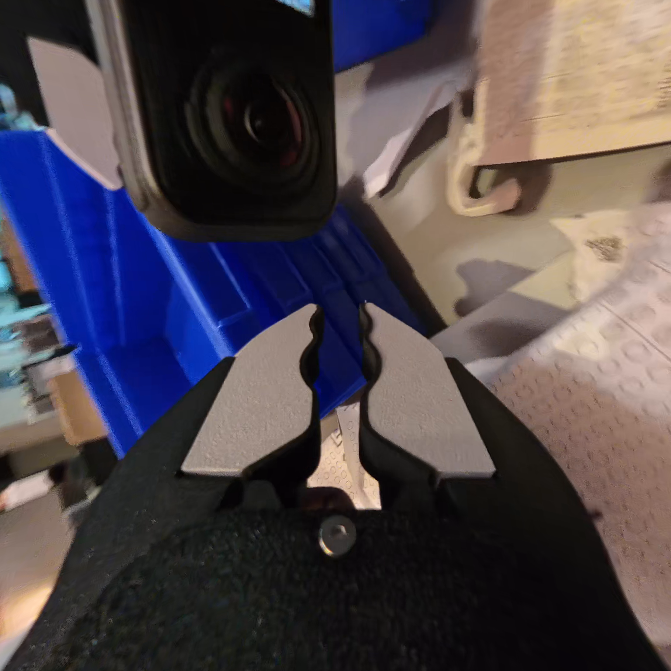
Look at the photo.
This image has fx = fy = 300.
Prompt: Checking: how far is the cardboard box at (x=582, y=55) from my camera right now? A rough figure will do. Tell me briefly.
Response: The z-distance from the camera to the cardboard box at (x=582, y=55) is 0.15 metres.

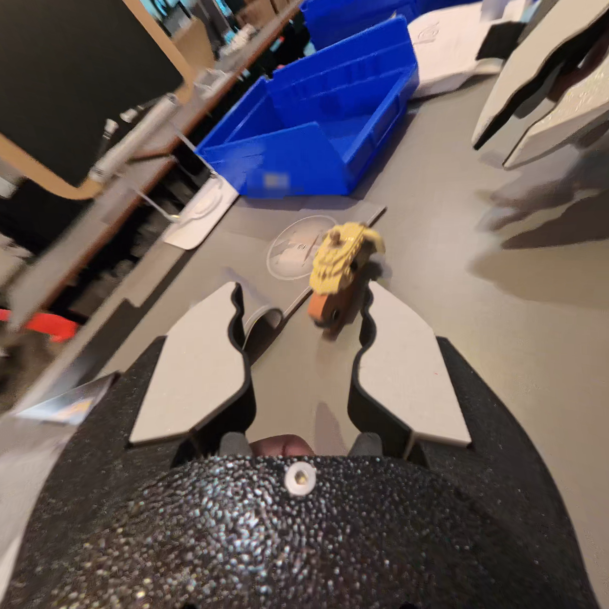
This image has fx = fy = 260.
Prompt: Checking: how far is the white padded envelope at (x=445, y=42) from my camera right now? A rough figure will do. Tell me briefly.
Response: The z-distance from the camera to the white padded envelope at (x=445, y=42) is 0.36 metres.

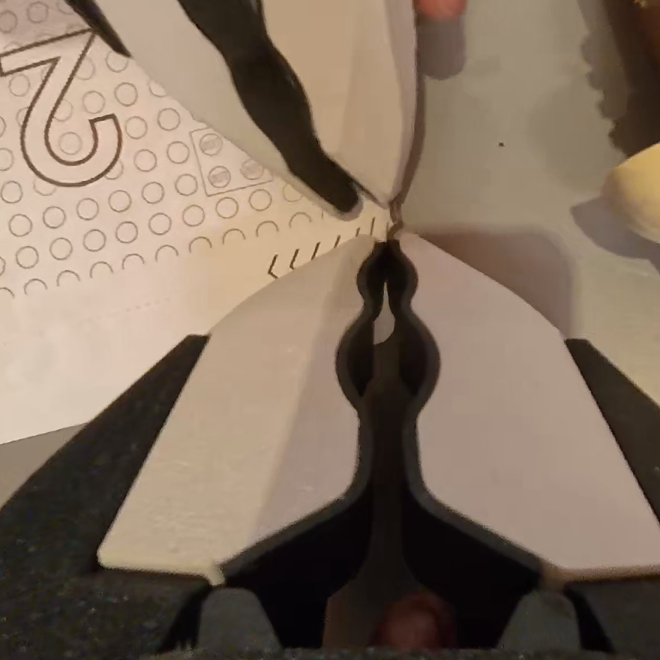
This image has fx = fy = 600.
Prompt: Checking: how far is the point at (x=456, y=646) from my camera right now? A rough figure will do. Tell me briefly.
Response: The z-distance from the camera to the point at (x=456, y=646) is 0.13 metres.

